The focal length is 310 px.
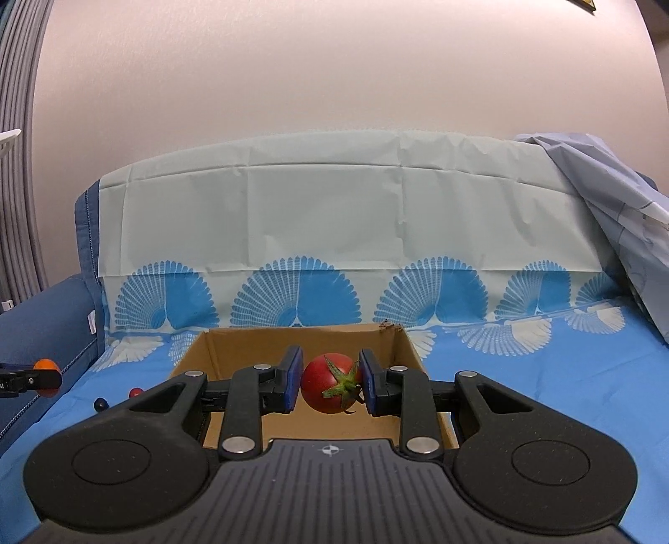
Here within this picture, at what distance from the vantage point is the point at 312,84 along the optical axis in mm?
699

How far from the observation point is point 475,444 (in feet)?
0.177

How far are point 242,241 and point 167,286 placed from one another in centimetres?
20.3

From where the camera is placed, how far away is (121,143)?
704mm

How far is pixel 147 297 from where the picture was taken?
62.3cm

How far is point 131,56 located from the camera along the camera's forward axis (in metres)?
0.622

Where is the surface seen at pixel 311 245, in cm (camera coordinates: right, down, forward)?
(-4.2, -7.5, 63.8)

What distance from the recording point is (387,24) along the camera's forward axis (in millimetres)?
648

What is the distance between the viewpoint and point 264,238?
63.1 centimetres

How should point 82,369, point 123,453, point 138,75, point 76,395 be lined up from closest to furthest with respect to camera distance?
1. point 123,453
2. point 76,395
3. point 82,369
4. point 138,75

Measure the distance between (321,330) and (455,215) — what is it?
419 mm

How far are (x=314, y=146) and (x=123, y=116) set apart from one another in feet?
2.044

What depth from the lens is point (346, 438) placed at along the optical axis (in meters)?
0.340

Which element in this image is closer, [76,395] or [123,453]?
[123,453]

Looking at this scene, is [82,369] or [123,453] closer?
[123,453]

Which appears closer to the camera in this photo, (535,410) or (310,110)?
(535,410)

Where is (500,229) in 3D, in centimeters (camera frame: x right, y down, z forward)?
(39.5, -12.2, 64.8)

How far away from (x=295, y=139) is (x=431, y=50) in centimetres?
50.4

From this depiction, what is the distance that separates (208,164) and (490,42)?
35.68 inches

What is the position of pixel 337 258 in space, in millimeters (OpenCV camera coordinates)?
(12, -47, 644)

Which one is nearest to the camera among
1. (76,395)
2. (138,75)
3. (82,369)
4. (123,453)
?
(123,453)

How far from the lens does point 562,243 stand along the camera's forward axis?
652 mm

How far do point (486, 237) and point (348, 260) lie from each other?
1.067 feet
